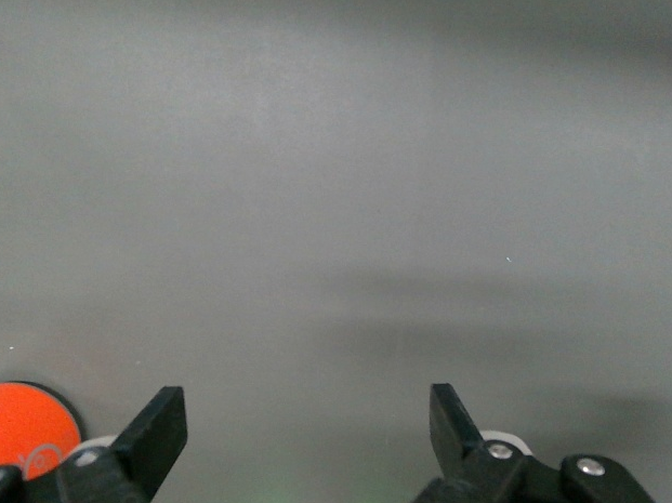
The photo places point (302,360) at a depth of 60.6cm.
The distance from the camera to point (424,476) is 64.2cm.
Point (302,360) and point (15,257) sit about 42.4cm from each other.
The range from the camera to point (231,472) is 64.3cm.
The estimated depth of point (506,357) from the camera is 60.3cm.
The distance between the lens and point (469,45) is 52.1cm.
